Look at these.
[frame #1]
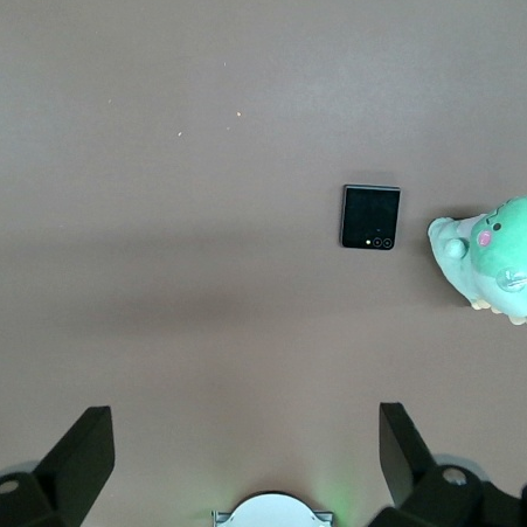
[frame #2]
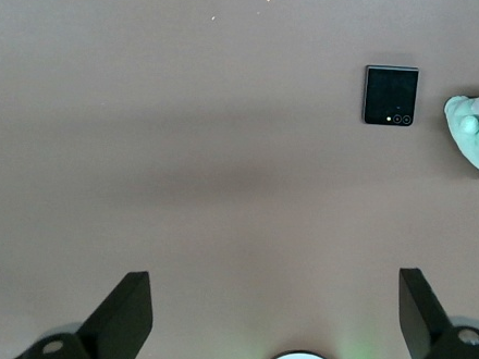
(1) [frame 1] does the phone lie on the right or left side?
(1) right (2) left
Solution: (1) right
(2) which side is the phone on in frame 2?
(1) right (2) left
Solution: (1) right
